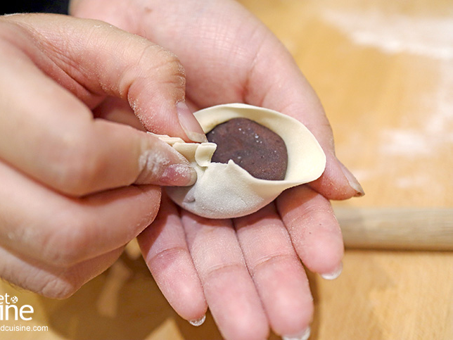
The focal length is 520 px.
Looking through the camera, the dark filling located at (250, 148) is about 0.221 meters away.
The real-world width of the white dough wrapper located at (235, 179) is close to 0.046 meters.
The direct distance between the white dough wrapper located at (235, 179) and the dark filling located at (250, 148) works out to 0.023 meters.
